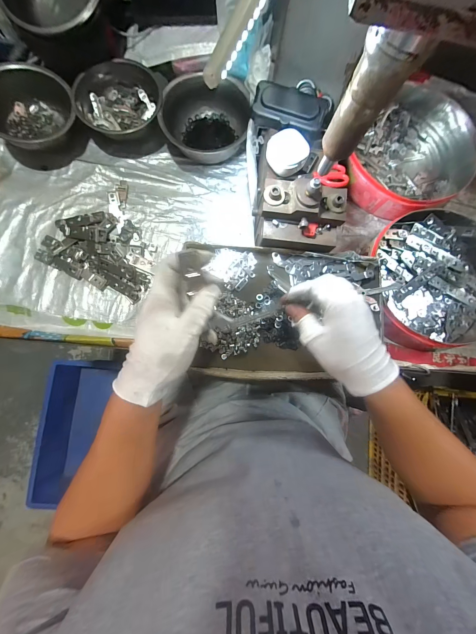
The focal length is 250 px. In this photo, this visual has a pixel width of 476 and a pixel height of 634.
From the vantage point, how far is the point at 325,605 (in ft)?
0.56

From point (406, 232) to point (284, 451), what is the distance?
0.43 m

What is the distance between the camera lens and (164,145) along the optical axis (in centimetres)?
47.0

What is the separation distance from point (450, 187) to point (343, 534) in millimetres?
627

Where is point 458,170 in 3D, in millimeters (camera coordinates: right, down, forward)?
(435, -289, 494)

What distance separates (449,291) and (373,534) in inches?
17.54

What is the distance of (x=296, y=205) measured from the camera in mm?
341

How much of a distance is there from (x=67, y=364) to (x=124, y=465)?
800 mm

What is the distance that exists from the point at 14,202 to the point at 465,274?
826 millimetres

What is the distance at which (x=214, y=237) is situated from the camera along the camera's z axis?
461 mm

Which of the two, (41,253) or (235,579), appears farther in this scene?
(41,253)

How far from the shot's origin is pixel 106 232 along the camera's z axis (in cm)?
42.5

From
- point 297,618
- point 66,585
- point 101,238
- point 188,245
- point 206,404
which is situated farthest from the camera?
point 206,404

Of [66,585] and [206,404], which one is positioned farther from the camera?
[206,404]

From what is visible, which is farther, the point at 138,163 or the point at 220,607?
the point at 138,163

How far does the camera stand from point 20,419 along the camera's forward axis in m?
0.98

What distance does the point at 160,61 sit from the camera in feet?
1.41

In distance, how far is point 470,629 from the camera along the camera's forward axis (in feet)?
0.54

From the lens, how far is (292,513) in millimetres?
226

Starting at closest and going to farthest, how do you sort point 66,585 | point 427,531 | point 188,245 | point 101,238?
1. point 66,585
2. point 427,531
3. point 188,245
4. point 101,238

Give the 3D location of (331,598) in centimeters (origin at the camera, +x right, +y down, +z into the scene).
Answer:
(6.4, 19.4, 17.2)

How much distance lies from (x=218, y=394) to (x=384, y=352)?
324 mm

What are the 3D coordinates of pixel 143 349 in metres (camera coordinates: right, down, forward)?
(-0.086, 0.029, 0.226)
